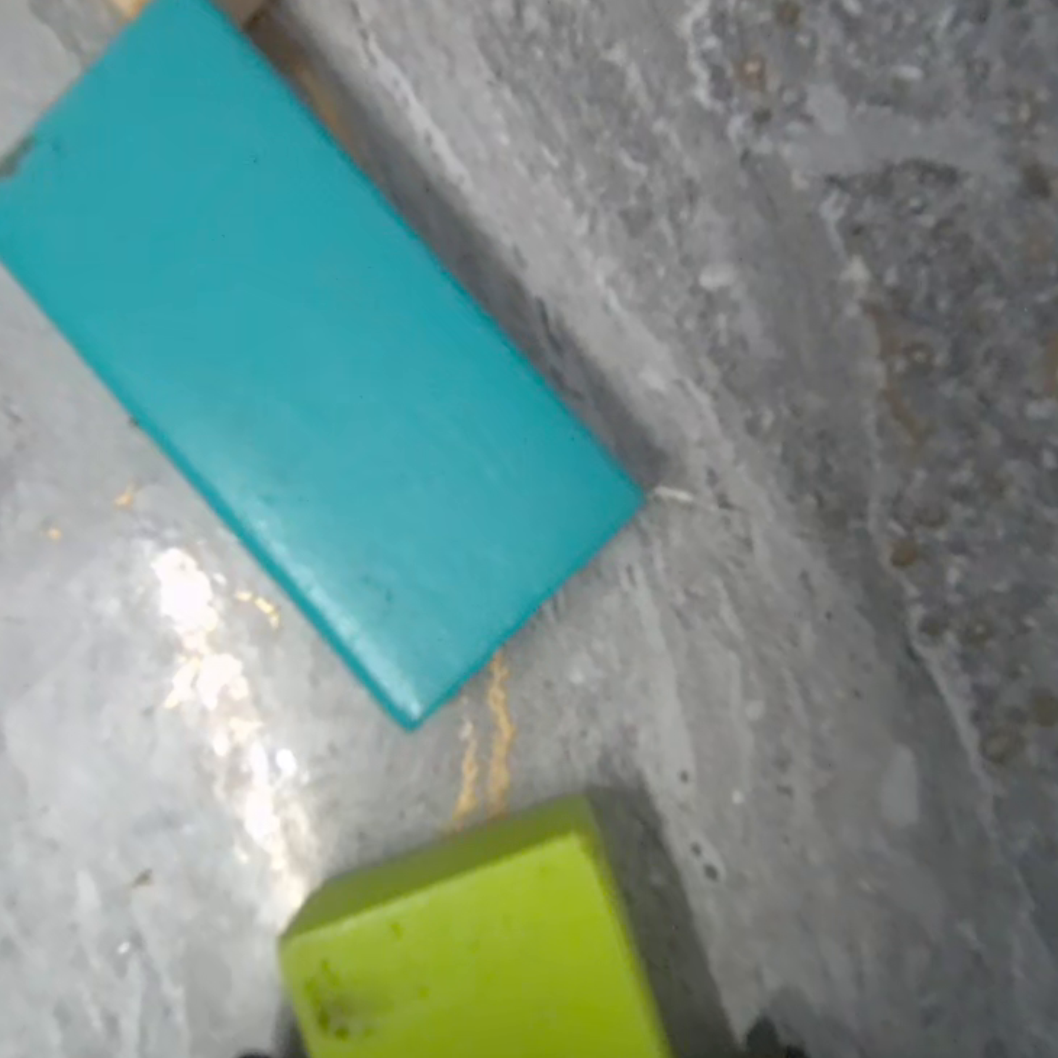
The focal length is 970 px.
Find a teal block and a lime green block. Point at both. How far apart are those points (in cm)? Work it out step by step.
Teal block: pixel (235, 277), depth: about 8.5 cm
Lime green block: pixel (457, 960), depth: about 7.9 cm
Gap across the image: about 5.7 cm
Depth gap = 8.5 - 7.9 = 0.6 cm
Total distance = sqrt(gap across the image^2 + depth gap^2) = sqrt(5.7^2 + 0.6^2) = 5.7 cm
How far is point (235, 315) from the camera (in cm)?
8.5
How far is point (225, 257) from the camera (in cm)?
8.5
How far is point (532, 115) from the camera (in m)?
0.096
